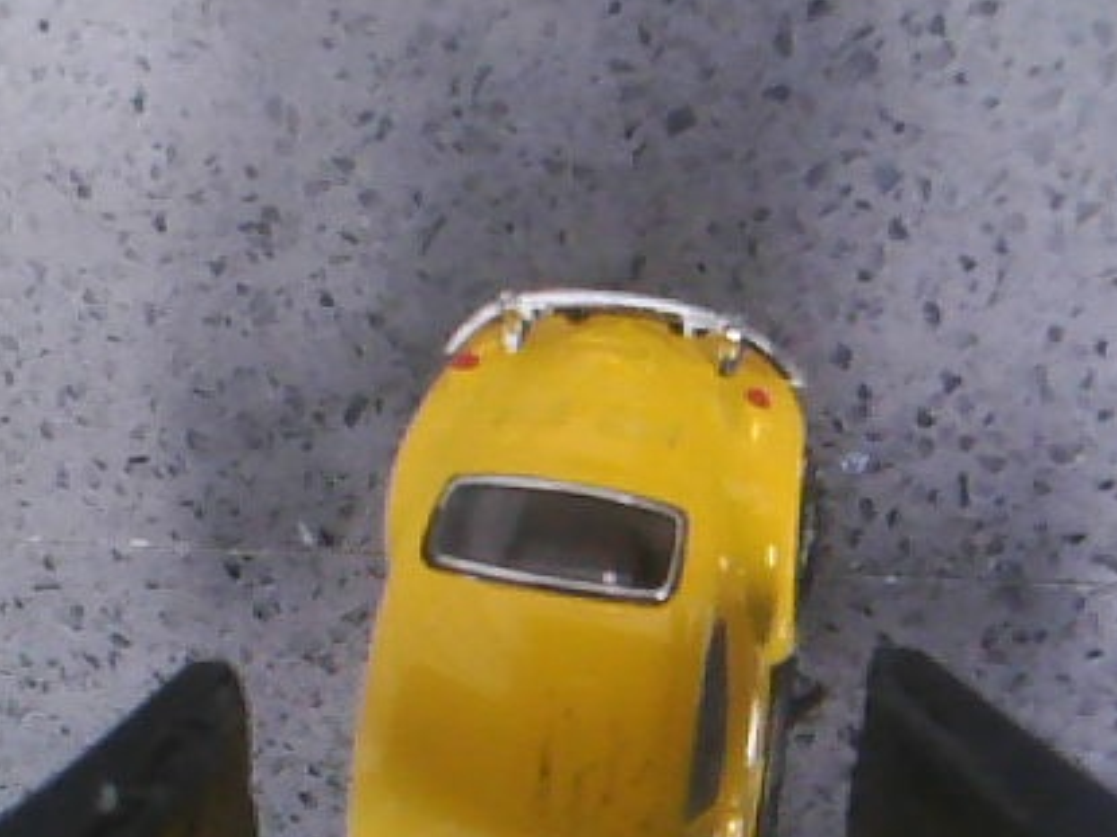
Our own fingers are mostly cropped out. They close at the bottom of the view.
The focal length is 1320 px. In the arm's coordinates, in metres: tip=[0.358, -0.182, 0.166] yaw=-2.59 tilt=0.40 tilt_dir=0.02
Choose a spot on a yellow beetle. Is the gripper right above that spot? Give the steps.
Yellow beetle: pixel (571, 733)
Where the gripper would land: (563, 781)
Offset right in the image ≈ 0.000 m
Offset up in the image ≈ 0.004 m
Image right, in the arm's axes = (cos(yaw), sin(yaw)) = (cos(-2.59), sin(-2.59)) = (-0.852, -0.524)
Image up, in the arm's axes = (-sin(yaw), cos(yaw)) = (0.524, -0.852)
Move = offset right × image right + offset up × image up = 0.000 × (-0.852, -0.524) + 0.004 × (0.524, -0.852) = (0.002, -0.003) m
New position = tip + move = (0.358, -0.182) + (0.002, -0.003) = (0.360, -0.185) m
Distance to move = √(0.002² + (-0.003)²) = 0.004 m
Lined up (within 0.02 m)? 0.004 < 0.02, so yes
